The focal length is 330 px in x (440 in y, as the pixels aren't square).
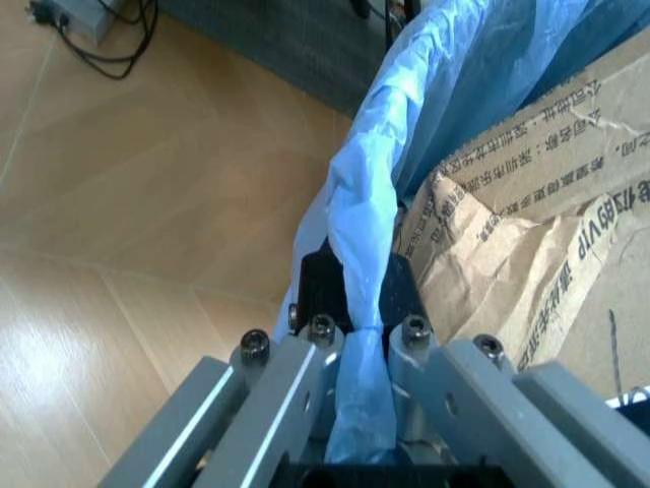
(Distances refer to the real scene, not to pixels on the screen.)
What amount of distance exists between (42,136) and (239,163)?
44.6cm

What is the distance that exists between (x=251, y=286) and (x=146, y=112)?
439mm

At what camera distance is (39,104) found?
745mm

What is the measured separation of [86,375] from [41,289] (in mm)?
163

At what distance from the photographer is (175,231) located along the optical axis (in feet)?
2.68

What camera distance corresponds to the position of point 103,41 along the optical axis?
0.84 meters

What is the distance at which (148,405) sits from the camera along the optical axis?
69.7 cm

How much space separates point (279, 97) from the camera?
42.40 inches

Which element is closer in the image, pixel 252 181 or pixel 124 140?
pixel 124 140

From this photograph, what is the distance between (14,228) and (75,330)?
20.1 cm

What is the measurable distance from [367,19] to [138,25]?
2.554ft

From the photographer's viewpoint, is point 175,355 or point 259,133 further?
point 259,133

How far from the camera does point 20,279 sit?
65.7 cm

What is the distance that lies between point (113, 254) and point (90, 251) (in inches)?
1.69

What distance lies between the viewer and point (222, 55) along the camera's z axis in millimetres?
1015

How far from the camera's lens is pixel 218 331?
2.632ft

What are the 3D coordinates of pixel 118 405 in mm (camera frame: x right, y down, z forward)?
(-425, 249, 678)

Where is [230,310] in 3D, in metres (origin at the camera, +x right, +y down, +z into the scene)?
(-0.233, 0.123, 0.828)

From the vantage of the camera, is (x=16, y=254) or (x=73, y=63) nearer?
(x=16, y=254)

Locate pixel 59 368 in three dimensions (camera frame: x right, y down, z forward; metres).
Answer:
(-0.527, 0.184, 0.650)

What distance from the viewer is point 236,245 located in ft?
2.88
